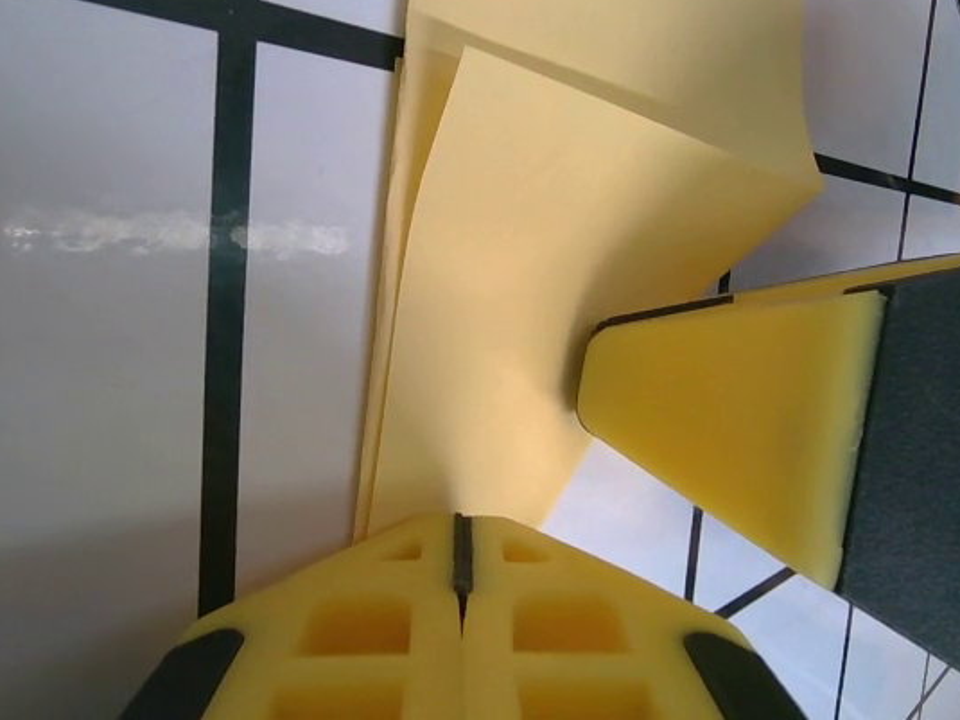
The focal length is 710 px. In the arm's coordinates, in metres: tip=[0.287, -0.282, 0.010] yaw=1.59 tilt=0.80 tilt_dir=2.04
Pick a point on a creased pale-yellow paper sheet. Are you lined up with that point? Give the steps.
Creased pale-yellow paper sheet: pixel (612, 149)
Going straight down, the gripper lands at: (447, 543)
Offset right in the image ≈ 0.030 m
Offset up in the image ≈ 0.053 m
Image right, in the arm's axes = (cos(yaw), sin(yaw)) = (cos(1.59), sin(1.59)) = (-0.019, 1.000)
Image up, in the arm's axes = (-sin(yaw), cos(yaw)) = (-1.000, -0.019)
Move = offset right × image right + offset up × image up = 0.030 × (-0.019, 1.000) + 0.053 × (-1.000, -0.019) = (-0.054, 0.029) m
Goal = tip + move = (0.287, -0.282) + (-0.054, 0.029) = (0.233, -0.253) m
Distance to move = √((-0.054)² + 0.029²) = 0.061 m
Lined up (within 0.02 m)? 0.061 ≥ 0.02, so no
